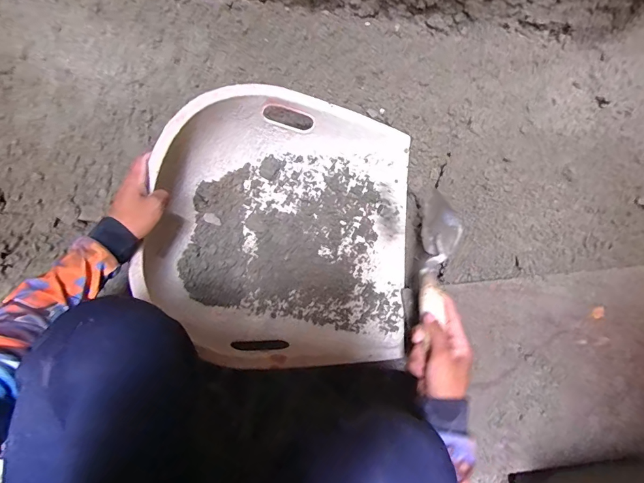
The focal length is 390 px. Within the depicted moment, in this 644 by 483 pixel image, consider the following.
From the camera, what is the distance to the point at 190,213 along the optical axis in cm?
62.2

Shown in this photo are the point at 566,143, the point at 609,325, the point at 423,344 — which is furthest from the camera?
the point at 566,143

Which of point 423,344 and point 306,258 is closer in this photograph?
point 423,344

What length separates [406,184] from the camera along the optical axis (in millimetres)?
676

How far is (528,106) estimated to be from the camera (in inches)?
27.66

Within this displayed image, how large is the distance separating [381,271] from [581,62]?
0.549 m

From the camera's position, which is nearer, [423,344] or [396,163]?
[423,344]

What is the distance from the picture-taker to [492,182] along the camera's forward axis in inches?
25.96

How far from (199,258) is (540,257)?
0.550 m

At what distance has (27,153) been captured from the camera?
2.051 ft

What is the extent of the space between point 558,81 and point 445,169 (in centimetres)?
26.6

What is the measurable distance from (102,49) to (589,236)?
0.877m

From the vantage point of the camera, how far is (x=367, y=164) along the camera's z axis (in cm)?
68.3

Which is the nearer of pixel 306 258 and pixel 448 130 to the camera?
pixel 306 258

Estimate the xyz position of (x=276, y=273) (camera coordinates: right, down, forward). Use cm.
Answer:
(-7.4, 5.3, 63.8)

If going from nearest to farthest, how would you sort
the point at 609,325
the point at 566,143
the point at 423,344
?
the point at 423,344, the point at 609,325, the point at 566,143

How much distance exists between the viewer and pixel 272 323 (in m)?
0.614

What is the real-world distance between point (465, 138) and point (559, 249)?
0.249 m

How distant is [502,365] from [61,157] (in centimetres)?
76.5

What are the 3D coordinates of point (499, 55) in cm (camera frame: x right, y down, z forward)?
(33.5, -35.1, 73.0)

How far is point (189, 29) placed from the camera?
2.296 ft

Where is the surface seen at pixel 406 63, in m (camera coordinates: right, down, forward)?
(0.160, -0.338, 0.736)

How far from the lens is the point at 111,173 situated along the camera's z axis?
64.2 cm
